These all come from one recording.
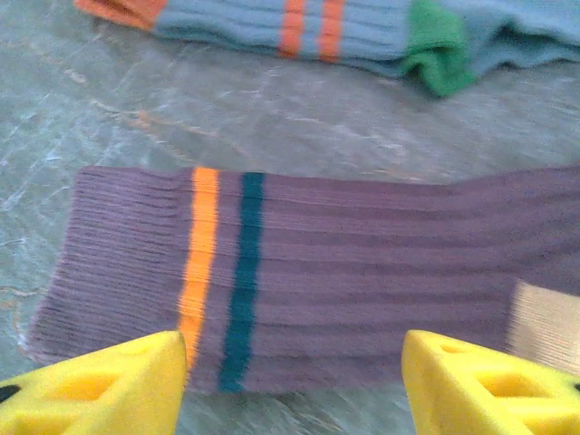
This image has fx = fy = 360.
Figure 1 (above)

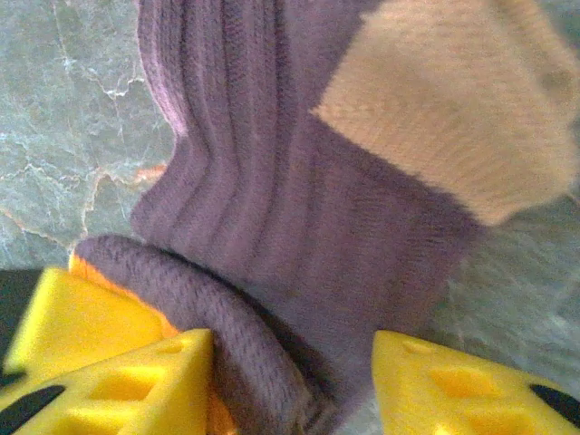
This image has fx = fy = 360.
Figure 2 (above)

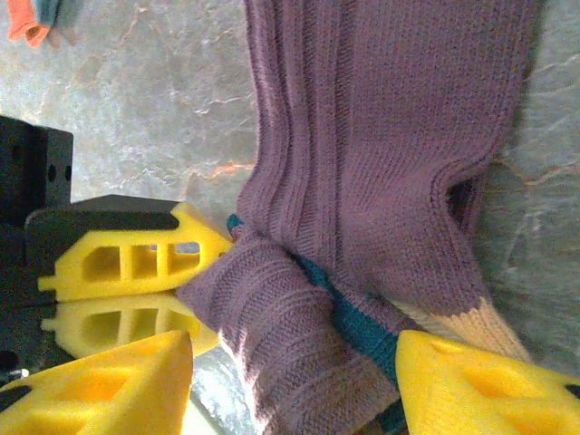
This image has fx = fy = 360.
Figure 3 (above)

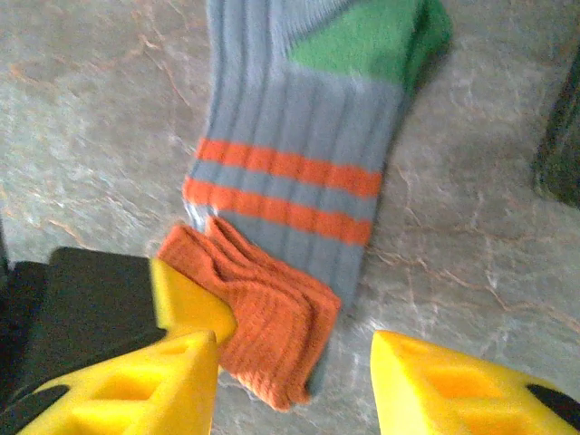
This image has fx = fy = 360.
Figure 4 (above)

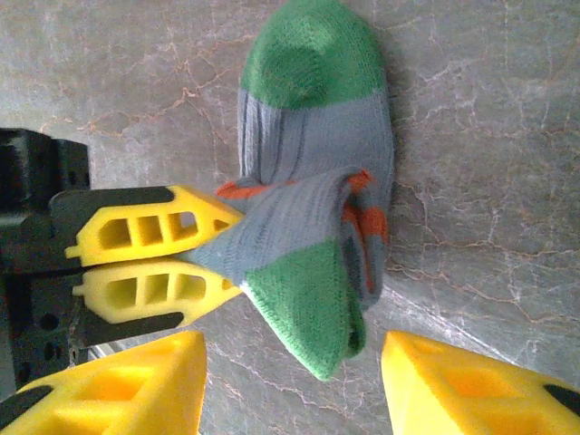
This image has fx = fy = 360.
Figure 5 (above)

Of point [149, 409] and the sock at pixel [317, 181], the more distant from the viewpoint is the sock at pixel [317, 181].
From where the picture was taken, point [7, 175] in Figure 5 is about 13 cm away.
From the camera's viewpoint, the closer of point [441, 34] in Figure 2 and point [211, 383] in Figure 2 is point [441, 34] in Figure 2.
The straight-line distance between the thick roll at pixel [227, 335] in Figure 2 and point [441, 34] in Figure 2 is 8 cm.
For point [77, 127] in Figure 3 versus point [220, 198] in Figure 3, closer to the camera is point [220, 198] in Figure 3.
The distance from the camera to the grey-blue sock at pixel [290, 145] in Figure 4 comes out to 15 cm.
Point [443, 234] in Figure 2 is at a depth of 8 cm.
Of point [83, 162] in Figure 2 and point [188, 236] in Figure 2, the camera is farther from point [83, 162] in Figure 2.
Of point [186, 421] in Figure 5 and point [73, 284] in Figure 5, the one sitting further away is point [73, 284] in Figure 5.
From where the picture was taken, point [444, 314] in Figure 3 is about 8 cm away.
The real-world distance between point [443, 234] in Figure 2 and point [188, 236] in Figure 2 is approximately 7 cm.
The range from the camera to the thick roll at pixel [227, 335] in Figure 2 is 9 cm.
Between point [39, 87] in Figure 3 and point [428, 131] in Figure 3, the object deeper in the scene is point [39, 87] in Figure 3.
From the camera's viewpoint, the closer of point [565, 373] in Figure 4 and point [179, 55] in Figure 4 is point [565, 373] in Figure 4.
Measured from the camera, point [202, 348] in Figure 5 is 9 cm away.
